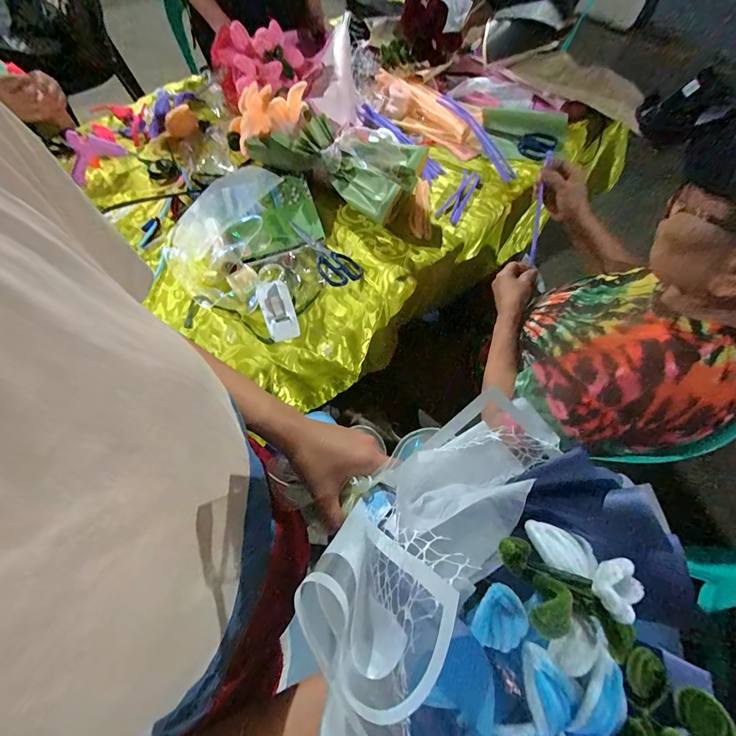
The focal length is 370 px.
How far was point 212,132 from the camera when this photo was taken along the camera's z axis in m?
0.836

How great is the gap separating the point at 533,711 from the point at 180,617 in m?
0.205

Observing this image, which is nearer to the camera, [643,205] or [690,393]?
[690,393]

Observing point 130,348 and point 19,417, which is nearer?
point 19,417

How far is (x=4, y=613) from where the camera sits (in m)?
0.128

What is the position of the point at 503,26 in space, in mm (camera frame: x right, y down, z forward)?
(323, -813, 877)

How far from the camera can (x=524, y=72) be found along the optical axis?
0.825 meters

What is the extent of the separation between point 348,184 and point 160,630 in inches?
28.46

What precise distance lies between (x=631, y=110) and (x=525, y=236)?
339 mm

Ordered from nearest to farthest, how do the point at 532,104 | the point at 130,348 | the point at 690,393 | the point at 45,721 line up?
1. the point at 45,721
2. the point at 130,348
3. the point at 690,393
4. the point at 532,104

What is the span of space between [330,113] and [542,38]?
0.496 meters

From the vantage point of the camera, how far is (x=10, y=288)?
0.157m

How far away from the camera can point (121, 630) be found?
156 mm

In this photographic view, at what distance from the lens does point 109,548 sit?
0.162 meters

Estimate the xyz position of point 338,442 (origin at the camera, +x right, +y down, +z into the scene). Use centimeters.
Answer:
(-2.9, 7.2, 35.7)

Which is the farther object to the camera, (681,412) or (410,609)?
(681,412)

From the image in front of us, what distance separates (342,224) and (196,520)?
63.2 centimetres

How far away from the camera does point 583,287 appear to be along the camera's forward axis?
69.4 cm

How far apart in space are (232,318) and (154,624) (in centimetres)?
52.0

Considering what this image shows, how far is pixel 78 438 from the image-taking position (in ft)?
0.539

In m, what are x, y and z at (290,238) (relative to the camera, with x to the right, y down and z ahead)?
(-0.147, -0.244, 0.694)

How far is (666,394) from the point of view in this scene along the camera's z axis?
0.468 m

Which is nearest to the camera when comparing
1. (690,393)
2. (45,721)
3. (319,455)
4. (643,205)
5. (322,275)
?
(45,721)
